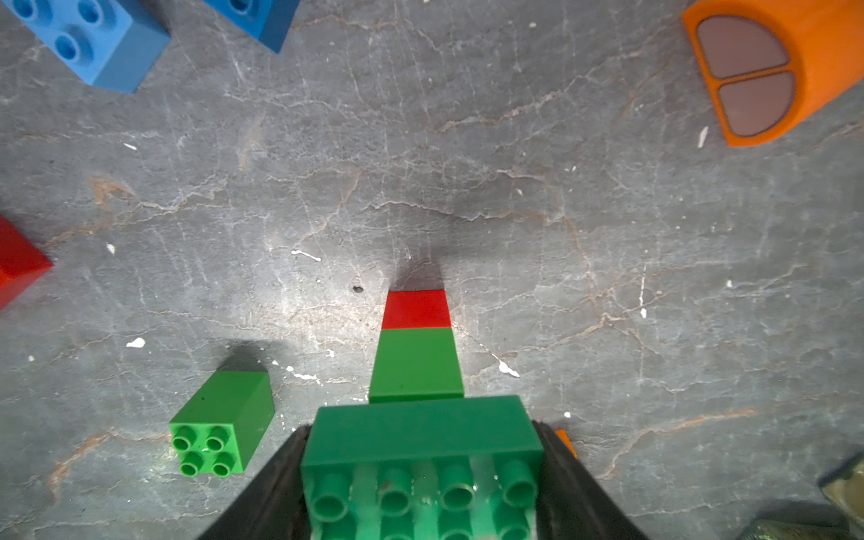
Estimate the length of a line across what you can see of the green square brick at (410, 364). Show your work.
Actual span: about 3.2 cm
Opposite edges: (373, 367), (458, 361)
Span in the image = sqrt((458 - 373)^2 + (367 - 361)^2) = 85 px
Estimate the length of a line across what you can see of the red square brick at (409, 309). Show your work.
Actual span: about 3.2 cm
Opposite edges: (385, 311), (448, 308)
Span in the image = sqrt((448 - 385)^2 + (311 - 308)^2) = 63 px
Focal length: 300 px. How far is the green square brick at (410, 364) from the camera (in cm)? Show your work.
Depth = focal length * actual span / span in the image = 300 * 3.2 / 85 = 11.3 cm
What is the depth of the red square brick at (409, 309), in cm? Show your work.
Depth = focal length * actual span / span in the image = 300 * 3.2 / 63 = 15.2 cm
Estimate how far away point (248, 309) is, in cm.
17.1
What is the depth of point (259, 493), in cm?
6.7
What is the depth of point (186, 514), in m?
0.22
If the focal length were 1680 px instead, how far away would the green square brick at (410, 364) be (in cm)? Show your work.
Depth = focal length * actual span / span in the image = 1680 * 3.2 / 85 = 63.2 cm
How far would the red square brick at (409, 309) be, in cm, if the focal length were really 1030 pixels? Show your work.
Depth = focal length * actual span / span in the image = 1030 * 3.2 / 63 = 52.3 cm
